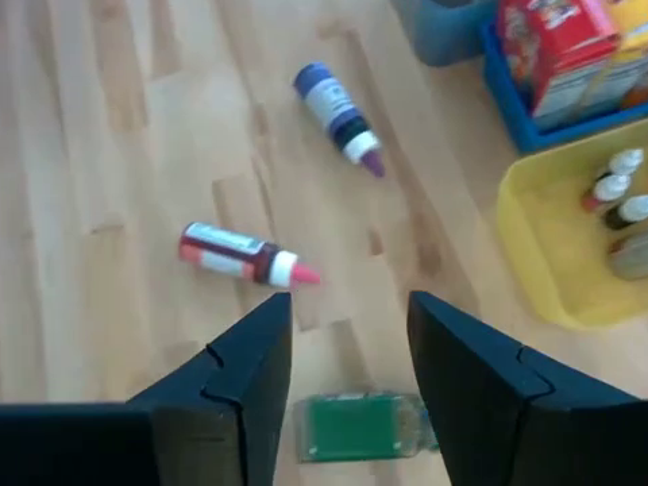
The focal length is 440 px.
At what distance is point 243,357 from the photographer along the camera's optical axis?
7.1 cm

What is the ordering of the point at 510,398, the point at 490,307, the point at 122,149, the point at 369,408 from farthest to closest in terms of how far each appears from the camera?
the point at 122,149
the point at 490,307
the point at 369,408
the point at 510,398

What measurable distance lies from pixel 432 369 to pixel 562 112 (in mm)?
325

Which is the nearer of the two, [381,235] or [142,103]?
[381,235]

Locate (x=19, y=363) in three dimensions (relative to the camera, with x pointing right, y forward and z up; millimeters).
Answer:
(-270, 381, -107)

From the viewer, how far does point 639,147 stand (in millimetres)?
357

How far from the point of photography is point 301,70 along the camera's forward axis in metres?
0.396

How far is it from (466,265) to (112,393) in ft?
1.044

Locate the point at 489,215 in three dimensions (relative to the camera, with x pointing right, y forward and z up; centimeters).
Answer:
(14.2, 37.9, 2.4)

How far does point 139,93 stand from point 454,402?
45.0 centimetres

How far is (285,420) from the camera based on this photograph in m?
0.352

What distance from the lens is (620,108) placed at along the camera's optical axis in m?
0.361

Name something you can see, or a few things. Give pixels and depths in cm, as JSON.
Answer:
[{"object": "jar", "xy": [361, 425], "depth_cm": 30.6}]

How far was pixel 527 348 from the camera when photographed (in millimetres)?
75

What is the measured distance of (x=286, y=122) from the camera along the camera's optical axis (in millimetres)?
416

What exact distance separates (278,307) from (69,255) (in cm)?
38.2

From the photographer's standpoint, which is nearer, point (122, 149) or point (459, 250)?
point (459, 250)

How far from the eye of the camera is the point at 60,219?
1.350ft
